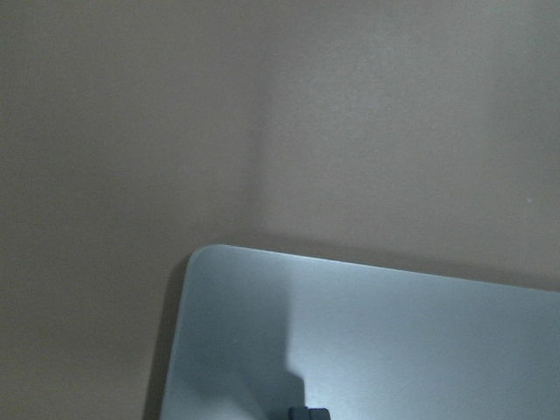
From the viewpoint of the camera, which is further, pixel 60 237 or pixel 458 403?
pixel 458 403

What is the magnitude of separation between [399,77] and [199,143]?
104 millimetres

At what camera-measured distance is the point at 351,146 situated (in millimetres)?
191

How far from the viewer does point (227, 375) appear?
16.4cm

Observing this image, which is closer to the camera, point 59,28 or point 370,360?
point 59,28

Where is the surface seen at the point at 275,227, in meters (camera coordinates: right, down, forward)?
(-0.002, 0.007, 0.179)

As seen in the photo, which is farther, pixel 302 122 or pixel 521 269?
pixel 521 269

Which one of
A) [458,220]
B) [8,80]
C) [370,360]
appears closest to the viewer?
[8,80]

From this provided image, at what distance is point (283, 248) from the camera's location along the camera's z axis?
0.180 m

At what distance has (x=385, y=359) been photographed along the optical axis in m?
0.183

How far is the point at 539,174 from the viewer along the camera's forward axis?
0.222 meters

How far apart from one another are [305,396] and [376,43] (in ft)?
0.544

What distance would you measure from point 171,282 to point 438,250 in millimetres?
129

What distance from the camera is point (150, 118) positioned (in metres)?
0.166

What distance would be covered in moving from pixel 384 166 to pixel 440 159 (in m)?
0.032

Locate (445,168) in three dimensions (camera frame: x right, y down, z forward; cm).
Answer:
(8.3, -2.2, 20.5)

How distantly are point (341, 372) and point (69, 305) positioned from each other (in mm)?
114

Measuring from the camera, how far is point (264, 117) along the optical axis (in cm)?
18.0

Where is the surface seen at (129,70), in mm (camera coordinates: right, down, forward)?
(-61, -57, 164)

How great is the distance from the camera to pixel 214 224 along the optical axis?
17.1 centimetres

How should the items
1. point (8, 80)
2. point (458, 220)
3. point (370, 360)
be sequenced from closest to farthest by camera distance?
point (8, 80)
point (370, 360)
point (458, 220)

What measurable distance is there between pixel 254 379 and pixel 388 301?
0.225 ft

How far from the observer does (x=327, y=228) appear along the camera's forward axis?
186 mm
